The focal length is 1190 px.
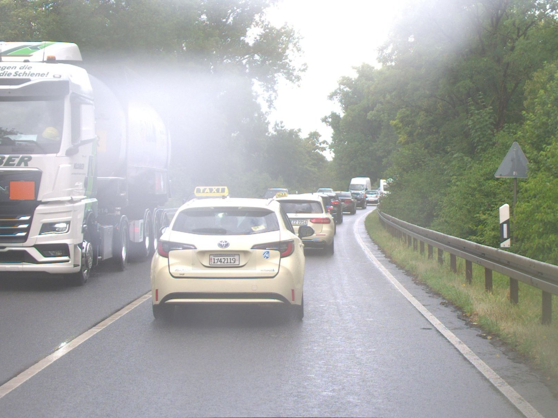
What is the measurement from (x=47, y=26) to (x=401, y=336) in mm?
35129

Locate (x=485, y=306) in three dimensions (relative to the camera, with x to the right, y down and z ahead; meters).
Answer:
(2.60, 1.22, 15.05)

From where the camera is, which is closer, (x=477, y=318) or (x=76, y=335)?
(x=76, y=335)

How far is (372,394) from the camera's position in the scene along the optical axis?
9066mm

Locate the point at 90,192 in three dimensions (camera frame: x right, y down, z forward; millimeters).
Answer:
(-2974, -252, 18829)

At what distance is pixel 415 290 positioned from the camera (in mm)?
18689

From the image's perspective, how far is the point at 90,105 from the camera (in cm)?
1904

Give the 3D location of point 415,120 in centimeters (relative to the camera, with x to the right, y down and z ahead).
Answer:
(807, -523, 7076)

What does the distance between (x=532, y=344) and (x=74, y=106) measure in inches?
452

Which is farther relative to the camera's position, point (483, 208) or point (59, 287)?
point (483, 208)

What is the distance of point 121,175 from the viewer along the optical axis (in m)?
23.0

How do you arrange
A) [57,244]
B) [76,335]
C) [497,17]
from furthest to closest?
[497,17], [57,244], [76,335]

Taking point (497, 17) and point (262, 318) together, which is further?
point (497, 17)

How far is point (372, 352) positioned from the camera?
11.3 m

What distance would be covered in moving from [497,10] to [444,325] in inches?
1287

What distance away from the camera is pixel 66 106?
20779 mm

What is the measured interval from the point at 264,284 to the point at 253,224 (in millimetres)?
2185

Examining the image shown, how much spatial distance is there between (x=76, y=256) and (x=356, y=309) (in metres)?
5.30

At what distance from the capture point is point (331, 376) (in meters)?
9.99

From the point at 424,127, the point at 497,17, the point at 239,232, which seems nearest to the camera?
the point at 239,232

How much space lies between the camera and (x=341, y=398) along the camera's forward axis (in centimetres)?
876

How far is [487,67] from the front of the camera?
1656 inches

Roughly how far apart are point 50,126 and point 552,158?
30.3 feet
